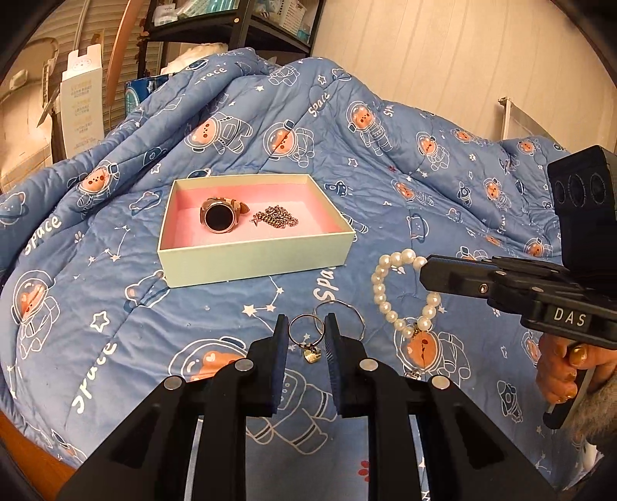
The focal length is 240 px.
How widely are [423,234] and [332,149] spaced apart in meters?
0.25

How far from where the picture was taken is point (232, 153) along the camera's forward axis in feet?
1.20

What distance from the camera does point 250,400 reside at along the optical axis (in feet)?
0.21

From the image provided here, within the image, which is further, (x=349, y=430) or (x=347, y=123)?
(x=347, y=123)

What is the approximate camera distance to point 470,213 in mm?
512

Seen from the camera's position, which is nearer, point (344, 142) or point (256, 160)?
point (256, 160)

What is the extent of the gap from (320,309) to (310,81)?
16.65 inches

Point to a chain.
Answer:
[275, 217]

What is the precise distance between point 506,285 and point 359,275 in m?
0.19

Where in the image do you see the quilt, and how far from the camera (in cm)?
(115,293), 17.5 cm

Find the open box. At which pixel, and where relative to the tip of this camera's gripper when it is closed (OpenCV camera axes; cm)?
(254, 262), offset (-5.1, -3.2, 9.4)

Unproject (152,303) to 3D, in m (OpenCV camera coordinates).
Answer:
(-0.145, 0.042, 0.185)

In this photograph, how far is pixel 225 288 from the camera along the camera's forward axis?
0.22m

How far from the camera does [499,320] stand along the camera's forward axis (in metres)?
0.26

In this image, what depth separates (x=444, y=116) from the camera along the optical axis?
1.00m

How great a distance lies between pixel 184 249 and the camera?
0.604 ft

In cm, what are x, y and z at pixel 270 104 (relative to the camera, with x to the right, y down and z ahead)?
(-6.6, -27.6, 35.2)

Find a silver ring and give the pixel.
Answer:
(341, 314)

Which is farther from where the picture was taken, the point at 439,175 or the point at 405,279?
the point at 439,175

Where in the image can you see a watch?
(218,217)

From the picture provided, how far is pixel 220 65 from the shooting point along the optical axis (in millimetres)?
350

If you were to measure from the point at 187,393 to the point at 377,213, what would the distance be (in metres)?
0.39

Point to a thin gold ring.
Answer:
(306, 332)
